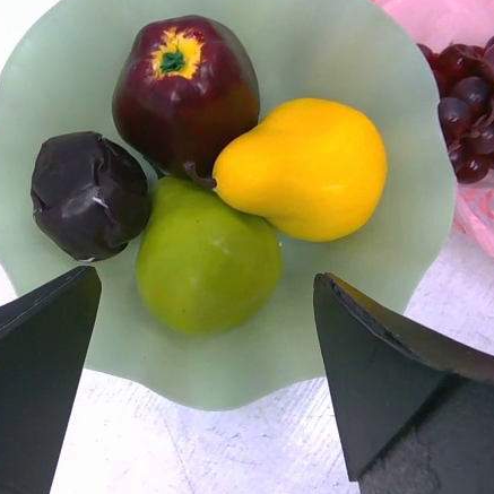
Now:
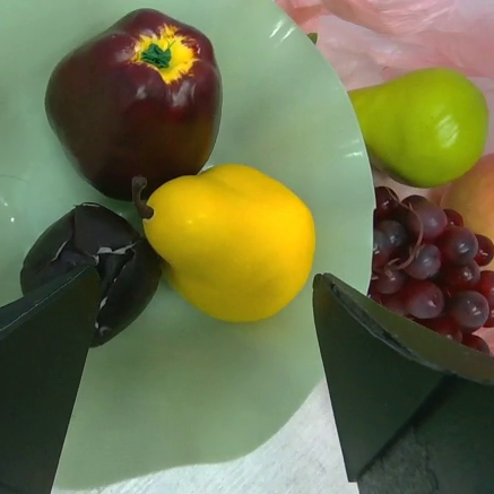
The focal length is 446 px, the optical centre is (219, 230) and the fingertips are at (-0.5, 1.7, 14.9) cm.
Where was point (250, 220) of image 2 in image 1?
[304, 155]
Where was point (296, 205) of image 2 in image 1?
[351, 122]
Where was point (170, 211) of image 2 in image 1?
[230, 175]
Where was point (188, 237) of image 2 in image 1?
[253, 190]
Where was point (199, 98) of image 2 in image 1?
[220, 73]
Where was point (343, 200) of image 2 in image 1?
[405, 98]
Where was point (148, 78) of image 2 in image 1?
[174, 84]
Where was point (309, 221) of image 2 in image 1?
[369, 131]
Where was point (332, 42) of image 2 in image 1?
out of view
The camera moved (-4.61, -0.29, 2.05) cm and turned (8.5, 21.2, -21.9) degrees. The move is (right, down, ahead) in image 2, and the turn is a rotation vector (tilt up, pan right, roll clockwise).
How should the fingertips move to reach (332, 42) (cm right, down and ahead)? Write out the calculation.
Match in image 1: out of view, so can't triangulate
Depth: about 29.9 cm
Right of the camera: about 7.7 cm
Down from the camera: about -12.7 cm
From the fingertips = (right, down, depth) - fingertips = (7.7, -12.7, 29.9) - (-0.5, 1.7, 14.9) = (8.2, -14.4, 15.0) cm
Between the fingers? no
